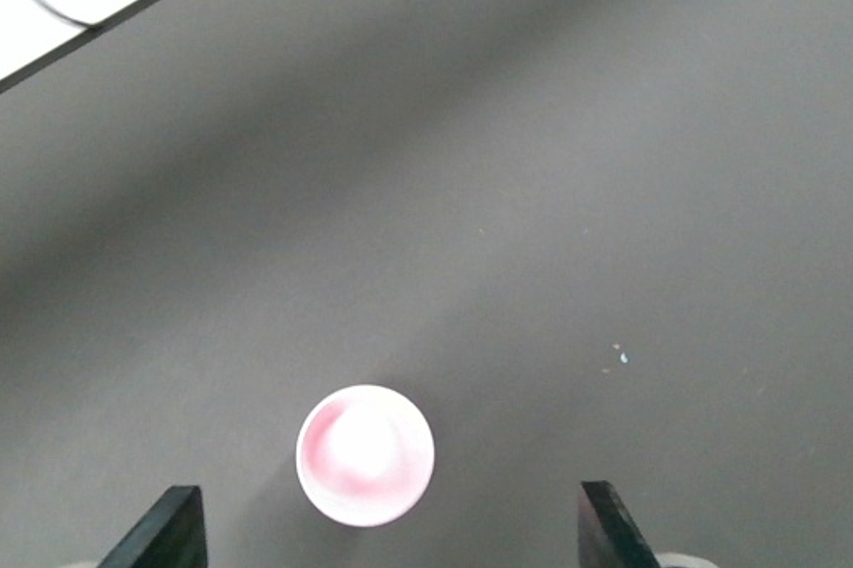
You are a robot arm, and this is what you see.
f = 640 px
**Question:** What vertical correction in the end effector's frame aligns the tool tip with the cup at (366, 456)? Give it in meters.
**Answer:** You'd move 0.052 m down.

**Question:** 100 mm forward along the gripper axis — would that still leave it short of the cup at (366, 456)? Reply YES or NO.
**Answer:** YES.

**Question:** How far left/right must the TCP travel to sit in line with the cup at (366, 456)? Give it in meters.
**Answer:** About 0.028 m left.

